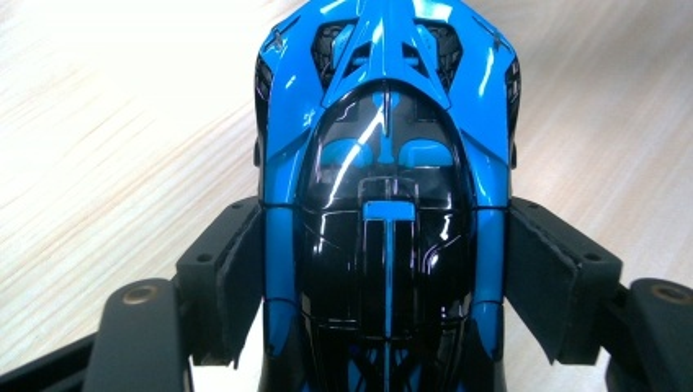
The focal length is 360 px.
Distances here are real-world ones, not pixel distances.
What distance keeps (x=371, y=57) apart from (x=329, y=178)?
3.0 cm

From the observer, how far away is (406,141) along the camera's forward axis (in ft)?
0.26

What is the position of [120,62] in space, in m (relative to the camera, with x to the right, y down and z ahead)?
(-0.136, -0.080, 0.211)

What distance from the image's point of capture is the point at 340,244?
0.246ft

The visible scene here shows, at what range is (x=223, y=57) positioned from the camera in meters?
0.21

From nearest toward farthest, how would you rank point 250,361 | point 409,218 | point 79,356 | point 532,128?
point 79,356, point 409,218, point 250,361, point 532,128

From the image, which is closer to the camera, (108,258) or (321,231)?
(321,231)

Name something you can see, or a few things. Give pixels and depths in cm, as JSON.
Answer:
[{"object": "blue toy car", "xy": [384, 187], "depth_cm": 7.7}]

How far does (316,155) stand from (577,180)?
0.511ft

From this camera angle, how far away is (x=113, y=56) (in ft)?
0.70

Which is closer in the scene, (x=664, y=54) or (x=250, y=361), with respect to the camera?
(x=250, y=361)

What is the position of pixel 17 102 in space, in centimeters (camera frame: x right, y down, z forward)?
(-18.9, -5.4, 20.2)

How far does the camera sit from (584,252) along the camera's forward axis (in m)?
0.06

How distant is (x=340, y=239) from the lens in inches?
2.95

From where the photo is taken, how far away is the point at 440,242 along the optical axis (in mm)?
76

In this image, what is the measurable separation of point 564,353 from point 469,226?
0.03m

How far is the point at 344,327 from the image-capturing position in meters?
0.07

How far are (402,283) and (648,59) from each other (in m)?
0.23
